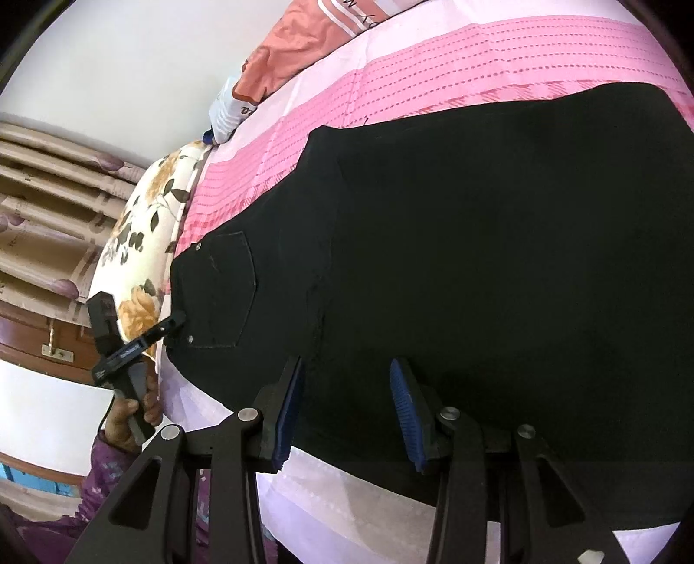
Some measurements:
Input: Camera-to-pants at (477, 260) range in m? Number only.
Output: 0.105
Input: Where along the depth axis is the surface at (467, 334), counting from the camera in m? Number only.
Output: 0.102
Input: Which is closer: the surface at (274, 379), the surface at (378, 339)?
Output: surface at (378, 339)
